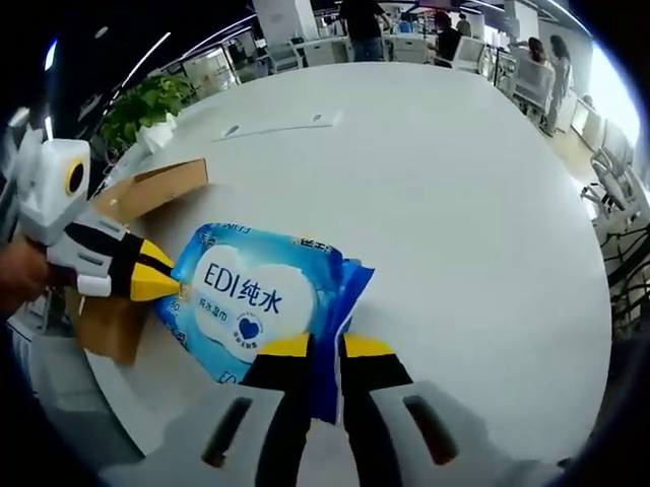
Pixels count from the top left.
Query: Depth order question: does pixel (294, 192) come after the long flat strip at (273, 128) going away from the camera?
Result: No
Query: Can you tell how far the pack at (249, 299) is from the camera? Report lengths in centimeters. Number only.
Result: 13.4
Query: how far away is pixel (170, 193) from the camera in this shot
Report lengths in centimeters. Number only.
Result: 21.7
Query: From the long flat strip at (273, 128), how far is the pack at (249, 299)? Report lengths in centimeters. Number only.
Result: 34.2
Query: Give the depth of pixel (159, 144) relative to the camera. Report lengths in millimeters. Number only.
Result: 558
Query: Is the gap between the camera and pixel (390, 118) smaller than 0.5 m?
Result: Yes
